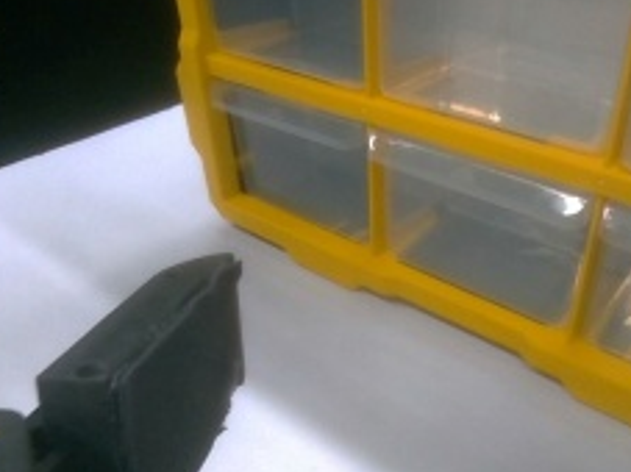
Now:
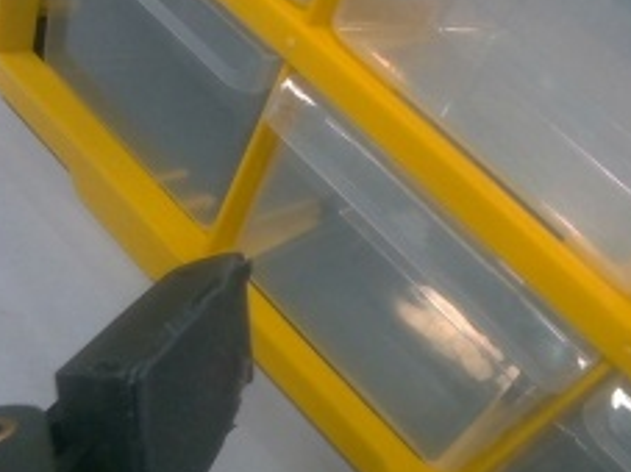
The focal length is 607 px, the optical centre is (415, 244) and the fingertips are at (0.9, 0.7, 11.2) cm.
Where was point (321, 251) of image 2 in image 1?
[447, 234]
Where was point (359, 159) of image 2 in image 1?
[423, 155]
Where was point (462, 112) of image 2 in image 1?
[469, 102]
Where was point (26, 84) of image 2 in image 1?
[246, 210]
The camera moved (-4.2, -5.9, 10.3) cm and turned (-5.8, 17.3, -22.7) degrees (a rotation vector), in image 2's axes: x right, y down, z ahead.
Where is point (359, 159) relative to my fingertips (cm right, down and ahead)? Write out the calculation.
Match in image 1: (423, 155)
Lens distortion: small
With the camera's turn undone = (423, 155) rotated by (5.8, -17.3, 22.7) degrees = (287, 61)
Disparity in y = 61 - 159 = -98 px
Pixels from centre = 61 - 244 = -183 px
Depth = (focal length × move down - pixels from centre × move ahead) / disparity = (607 × (-5.9) - (-183) × 10.3) / (-98) = (-3581.3 - (-1884.9)) / (-98) = -1696.4 / (-98) = 17.3 cm
Right of the camera = (x - centre x) × depth / focal length = (359 - 415) × 17.3 / 607 = -1.6 cm
Down from the camera = (y - centre y) × depth / focal length = (159 - 244) × 17.3 / 607 = -2.4 cm
From the fingertips = (right, down, depth) - fingertips = (-1.6, -2.4, 17.3) - (0.9, 0.7, 11.2) = (-2.5, -3.1, 6.1) cm
Would closing now pinch that exact spot? no
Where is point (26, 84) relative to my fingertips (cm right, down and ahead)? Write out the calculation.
Match in image 1: (246, 210)
Lens distortion: small
With the camera's turn undone = (246, 210) rotated by (5.8, -17.3, 22.7) degrees = (69, 27)
Disparity in y = 27 - 84 = -57 px
Pixels from centre = 27 - 244 = -217 px
Depth = (focal length × move down - pixels from centre × move ahead) / disparity = (607 × (-5.9) - (-217) × 10.3) / (-57) = (-3581.3 - (-2235.1)) / (-57) = -1346.2 / (-57) = 23.6 cm
Right of the camera ≈ -15.4 cm
Down from the camera ≈ -6.3 cm
From the fingertips = (right, down, depth) - fingertips = (-15.4, -6.3, 23.6) - (0.9, 0.7, 11.2) = (-16.3, -7.0, 12.4) cm
Would closing now pinch that exact spot? no
